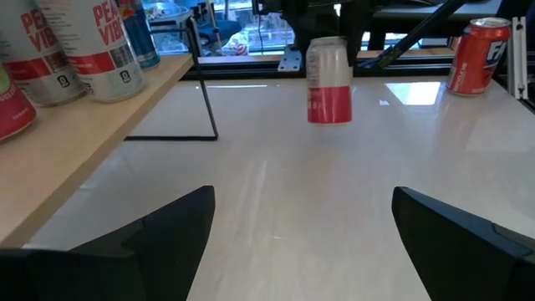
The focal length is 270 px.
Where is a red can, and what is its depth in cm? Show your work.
Location: (329, 71)
Edge pixels: (329, 37), (329, 123)
Size in pixels = 123 - 37 = 86 px
Real size ≈ 11.0 cm
Distance from the camera = focal length × real size / size in pixels = 270 × 11.0 / 86 = 34.5 cm
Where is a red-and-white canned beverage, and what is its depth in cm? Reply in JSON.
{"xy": [481, 47], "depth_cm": 44.5}
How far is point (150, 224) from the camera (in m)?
0.071
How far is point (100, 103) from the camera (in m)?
0.272
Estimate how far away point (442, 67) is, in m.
0.579
